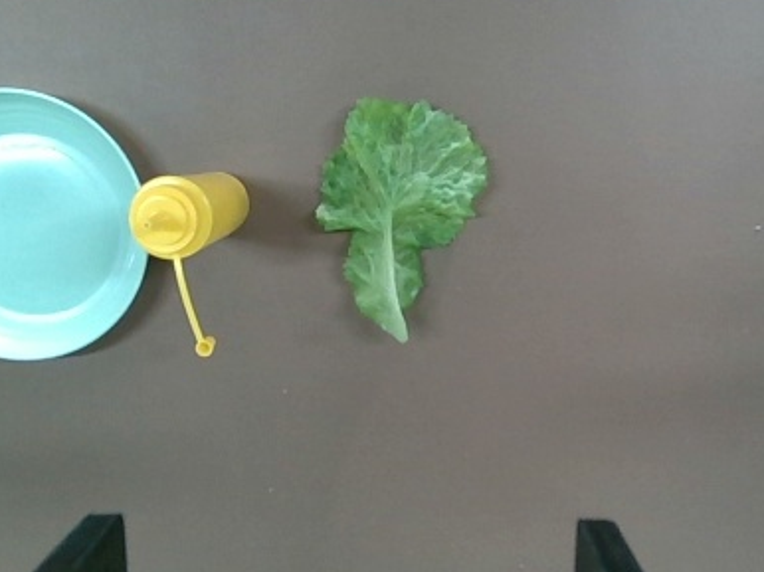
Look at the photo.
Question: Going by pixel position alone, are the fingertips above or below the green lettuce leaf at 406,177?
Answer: In the frame, the fingertips are below the green lettuce leaf at 406,177.

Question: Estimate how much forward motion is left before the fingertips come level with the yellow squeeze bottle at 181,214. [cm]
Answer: Close to 26.9 centimeters.

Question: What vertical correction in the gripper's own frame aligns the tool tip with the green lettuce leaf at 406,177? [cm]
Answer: Move the gripper 7.3 centimeters up.

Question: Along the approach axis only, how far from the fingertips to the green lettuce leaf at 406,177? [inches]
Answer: That'd be 15.7 inches.

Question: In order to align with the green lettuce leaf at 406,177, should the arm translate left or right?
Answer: Right, judging by the image.

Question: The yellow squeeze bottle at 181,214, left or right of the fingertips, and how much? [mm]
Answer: It's 113 millimeters to the left.

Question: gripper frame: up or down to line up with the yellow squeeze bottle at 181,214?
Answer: You'd move up.

